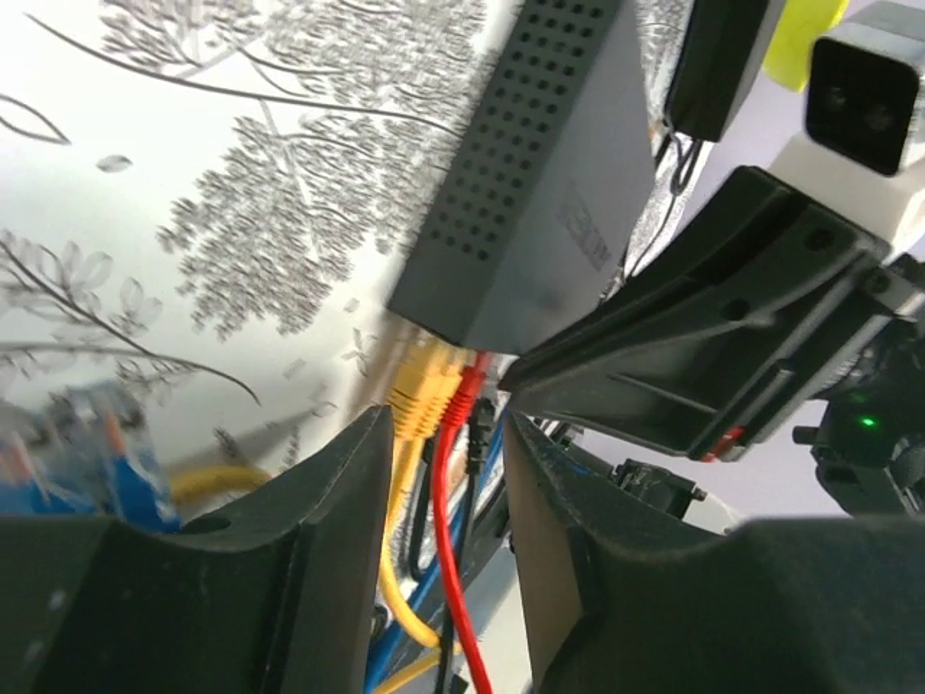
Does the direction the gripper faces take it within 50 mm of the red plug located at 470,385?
Yep
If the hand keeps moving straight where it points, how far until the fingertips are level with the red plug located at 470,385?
32 mm in the pointing direction.
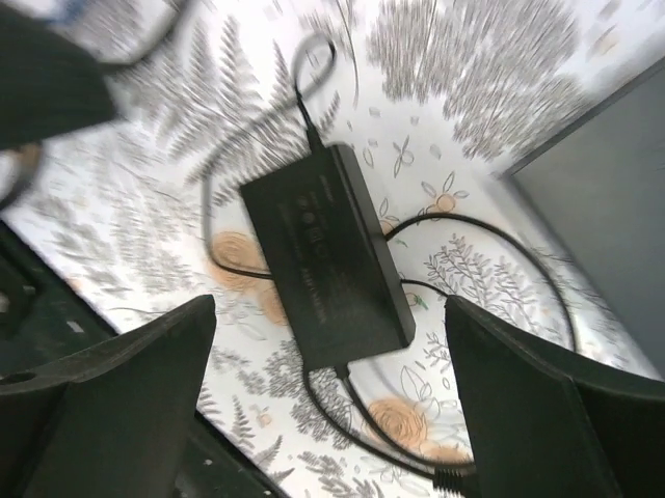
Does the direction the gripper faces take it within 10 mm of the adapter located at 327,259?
Nope
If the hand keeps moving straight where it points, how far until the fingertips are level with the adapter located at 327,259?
44 mm in the pointing direction.
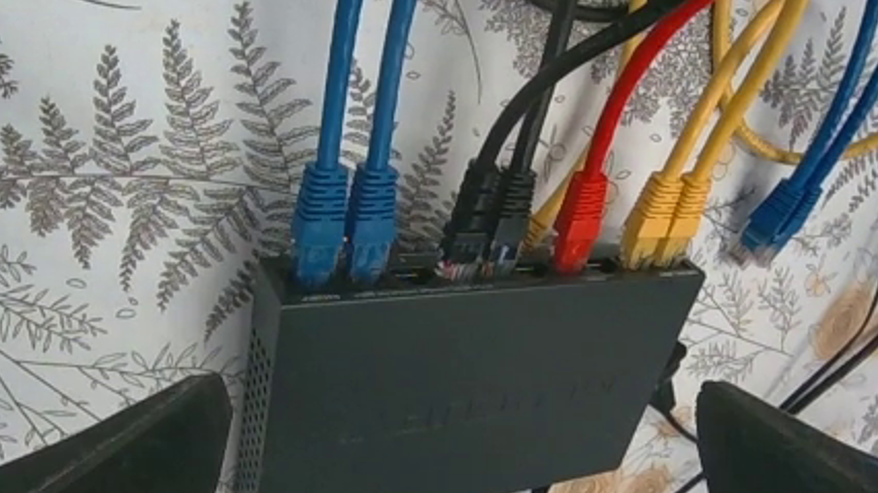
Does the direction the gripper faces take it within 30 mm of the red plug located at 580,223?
Nope
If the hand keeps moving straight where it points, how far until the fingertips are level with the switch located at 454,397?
66 mm in the pointing direction.
